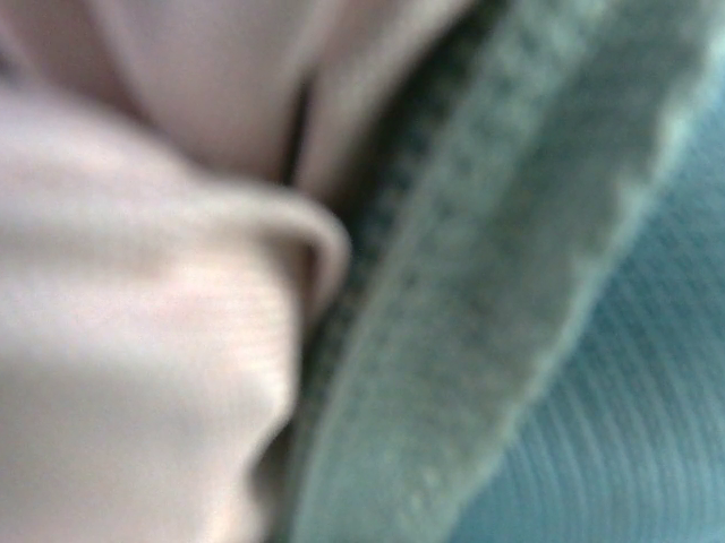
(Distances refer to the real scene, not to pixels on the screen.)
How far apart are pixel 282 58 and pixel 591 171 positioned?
3.8cm

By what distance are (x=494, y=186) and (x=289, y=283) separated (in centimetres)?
2.8

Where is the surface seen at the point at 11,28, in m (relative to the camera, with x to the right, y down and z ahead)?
(-0.037, -0.026, 0.054)

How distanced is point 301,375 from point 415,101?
0.121ft

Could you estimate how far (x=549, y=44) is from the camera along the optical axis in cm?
5.7

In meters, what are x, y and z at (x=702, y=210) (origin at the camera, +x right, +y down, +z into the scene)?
(0.044, -0.008, 0.060)

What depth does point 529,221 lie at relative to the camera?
0.059m

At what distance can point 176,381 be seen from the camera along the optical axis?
0.186 ft

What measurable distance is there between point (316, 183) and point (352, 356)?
0.86 inches

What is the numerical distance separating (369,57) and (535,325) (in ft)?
0.121

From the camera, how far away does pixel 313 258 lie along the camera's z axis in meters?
0.061

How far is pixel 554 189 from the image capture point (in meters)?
0.059

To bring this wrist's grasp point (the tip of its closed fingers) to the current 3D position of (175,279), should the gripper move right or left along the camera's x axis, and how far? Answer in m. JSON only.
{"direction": "left", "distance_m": 0.025}

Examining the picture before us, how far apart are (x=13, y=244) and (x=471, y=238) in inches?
1.97

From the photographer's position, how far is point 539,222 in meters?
0.059

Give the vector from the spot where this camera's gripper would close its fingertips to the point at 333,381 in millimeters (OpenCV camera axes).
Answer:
(-8, -5, -87)

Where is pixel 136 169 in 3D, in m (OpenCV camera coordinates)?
(-0.025, -0.011, 0.056)

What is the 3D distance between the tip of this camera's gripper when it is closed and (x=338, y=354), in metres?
0.088

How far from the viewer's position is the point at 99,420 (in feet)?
0.179

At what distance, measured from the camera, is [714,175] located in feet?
0.193

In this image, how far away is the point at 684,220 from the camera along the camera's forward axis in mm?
60
